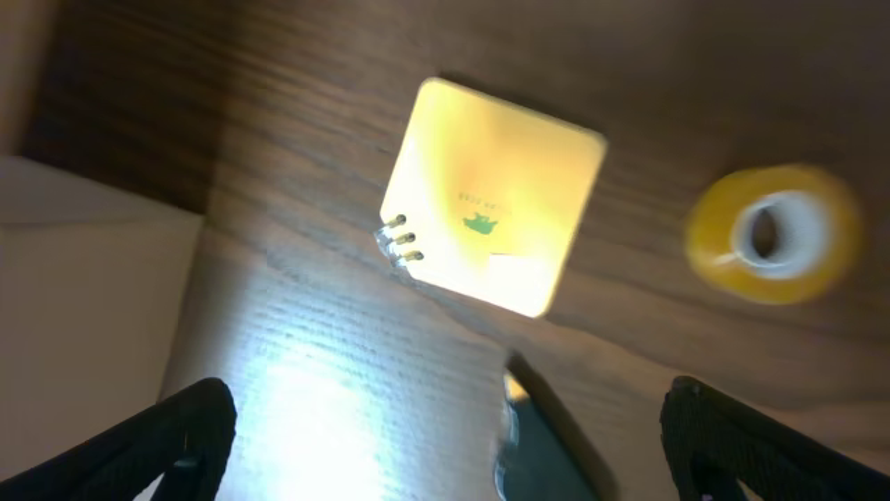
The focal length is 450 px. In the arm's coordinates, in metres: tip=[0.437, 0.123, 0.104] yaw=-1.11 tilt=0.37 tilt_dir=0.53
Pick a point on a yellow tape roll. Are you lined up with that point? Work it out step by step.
Yellow tape roll: pixel (793, 192)
Where the gripper would land: (448, 309)
Error right in the picture ≈ 0.135 m
Error up in the picture ≈ 0.052 m
Picture right, in the arm's axes = (cos(yaw), sin(yaw)) = (cos(-1.11), sin(-1.11)) = (0.445, -0.896)
Picture up, in the arm's axes = (-sin(yaw), cos(yaw)) = (0.896, 0.445)
Move = error right × picture right + error up × picture up = 0.135 × (0.445, -0.896) + 0.052 × (0.896, 0.445) = (0.107, -0.098) m
New position = tip + move = (0.437, 0.123) + (0.107, -0.098) = (0.544, 0.025) m
Distance to move = √(0.107² + (-0.098)²) = 0.145 m
Lined up (within 0.02 m)? 0.145 ≥ 0.02, so no
